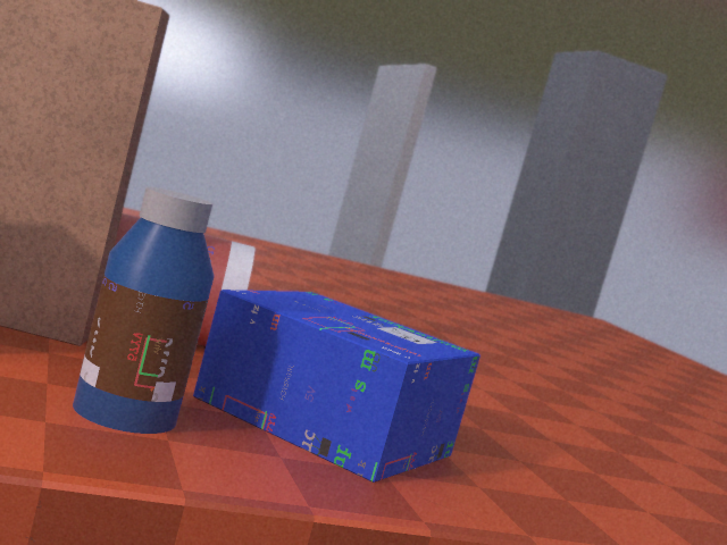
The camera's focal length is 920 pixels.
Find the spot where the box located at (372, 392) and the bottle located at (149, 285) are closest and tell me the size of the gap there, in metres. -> 0.032 m
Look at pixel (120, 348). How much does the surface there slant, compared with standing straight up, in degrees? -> 0°
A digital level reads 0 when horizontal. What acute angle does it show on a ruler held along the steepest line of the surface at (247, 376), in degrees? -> 90°
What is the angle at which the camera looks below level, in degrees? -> 7°
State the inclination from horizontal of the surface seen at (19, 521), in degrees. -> 90°
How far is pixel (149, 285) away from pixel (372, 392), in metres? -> 0.111 m
